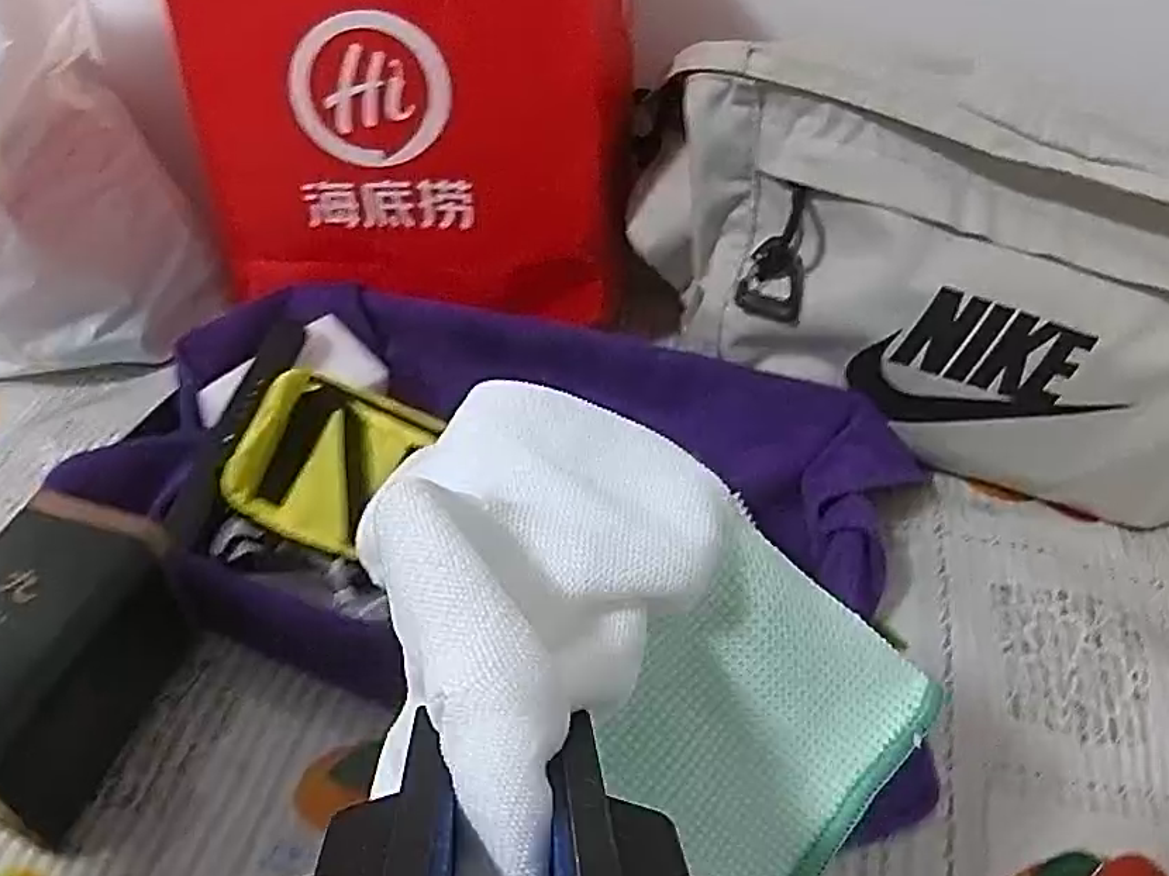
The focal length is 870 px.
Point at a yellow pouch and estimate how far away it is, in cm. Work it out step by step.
Position in the image: (314, 454)
Edge pixels: (278, 535), (365, 392)
Apparent span = √((365 − 278)² + (535 − 392)²) = 167 px
Real span ≈ 7.3 cm
Depth = focal length × real span / apparent span = 870 × 7.3 / 167 = 38.0 cm
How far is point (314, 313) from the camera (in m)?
0.474
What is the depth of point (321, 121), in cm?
41.2
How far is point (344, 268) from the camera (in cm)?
47.4
